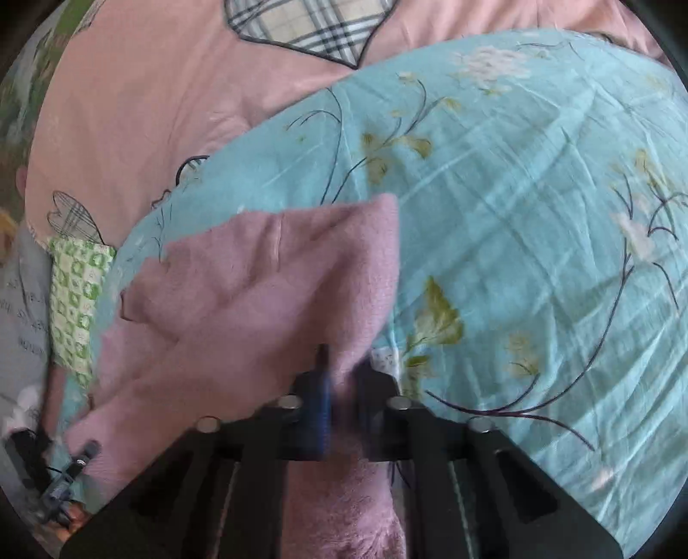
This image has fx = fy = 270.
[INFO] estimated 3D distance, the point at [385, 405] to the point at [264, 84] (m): 0.31
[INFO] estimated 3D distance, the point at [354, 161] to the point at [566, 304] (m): 0.15
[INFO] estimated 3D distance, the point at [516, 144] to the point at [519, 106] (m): 0.04
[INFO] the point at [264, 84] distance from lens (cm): 22
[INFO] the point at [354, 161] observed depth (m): 0.17
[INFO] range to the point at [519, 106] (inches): 4
